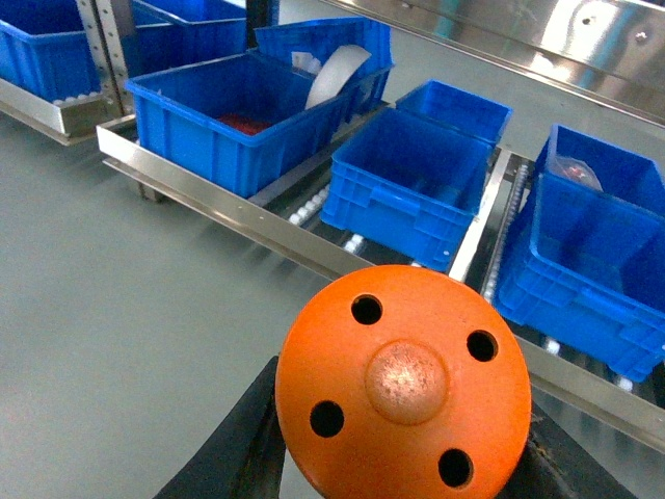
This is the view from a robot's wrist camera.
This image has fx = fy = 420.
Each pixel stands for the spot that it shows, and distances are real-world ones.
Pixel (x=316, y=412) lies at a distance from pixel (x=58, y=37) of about 133.9 cm.
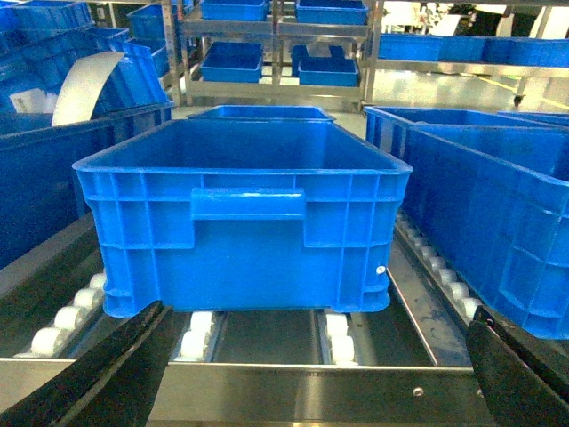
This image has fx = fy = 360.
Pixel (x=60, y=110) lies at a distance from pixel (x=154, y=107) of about 31.5 cm.
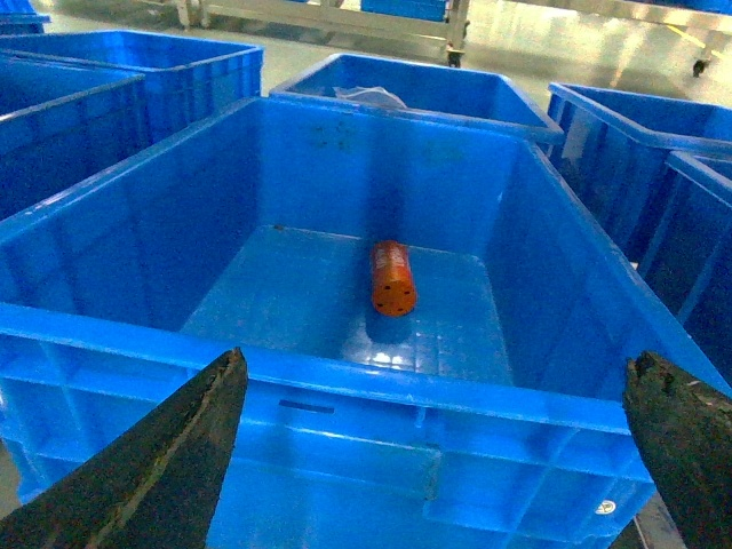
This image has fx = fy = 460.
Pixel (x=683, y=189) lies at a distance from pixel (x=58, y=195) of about 57.3 cm.
